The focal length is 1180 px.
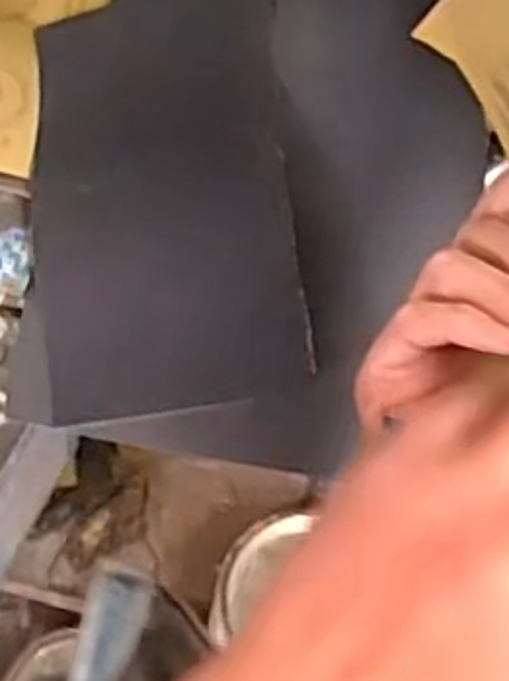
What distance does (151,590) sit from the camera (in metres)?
0.341

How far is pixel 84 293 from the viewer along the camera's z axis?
23.76 inches

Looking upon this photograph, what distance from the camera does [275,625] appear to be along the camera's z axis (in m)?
0.270

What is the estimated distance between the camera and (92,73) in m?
0.638

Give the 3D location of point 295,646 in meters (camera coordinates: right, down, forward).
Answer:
(0.009, 0.067, 0.264)

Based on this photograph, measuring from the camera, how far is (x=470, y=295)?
392 mm

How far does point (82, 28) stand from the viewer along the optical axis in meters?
0.647

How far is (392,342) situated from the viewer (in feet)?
1.324

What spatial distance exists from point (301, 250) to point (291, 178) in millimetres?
37

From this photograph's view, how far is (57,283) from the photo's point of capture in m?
0.604

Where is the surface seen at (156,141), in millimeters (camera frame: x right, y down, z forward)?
(-52, -105, 615)

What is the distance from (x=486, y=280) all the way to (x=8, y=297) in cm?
29.3

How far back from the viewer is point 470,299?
1.286 feet

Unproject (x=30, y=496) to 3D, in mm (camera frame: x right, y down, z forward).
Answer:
(-192, 132, 1008)
